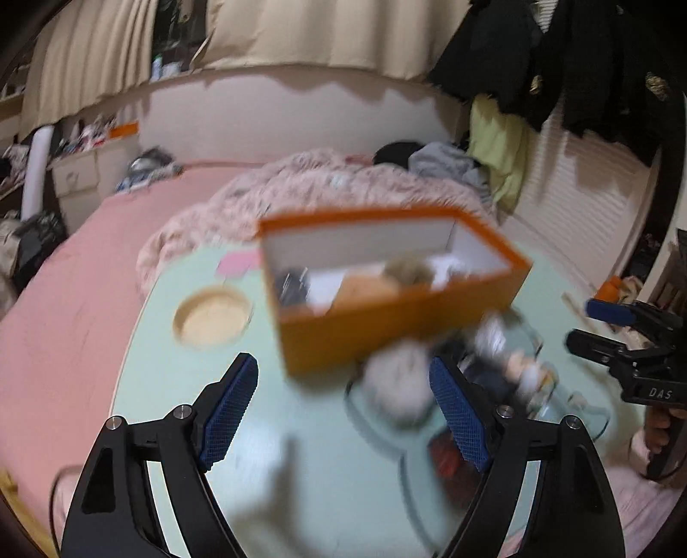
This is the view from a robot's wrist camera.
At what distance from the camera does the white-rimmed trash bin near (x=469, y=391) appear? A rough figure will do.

No white-rimmed trash bin in view, so I can't say.

Does the photo show a round wooden coaster? (Y/N)

Y.

How big is the depth gap between the pink note near (x=238, y=262) and the spot at (x=354, y=497)? A rough figure will do.

Looks like 17 cm.

Give a pixel on a pale green table, and its distance along the optical axis in centimeters.

(x=301, y=429), 15 cm

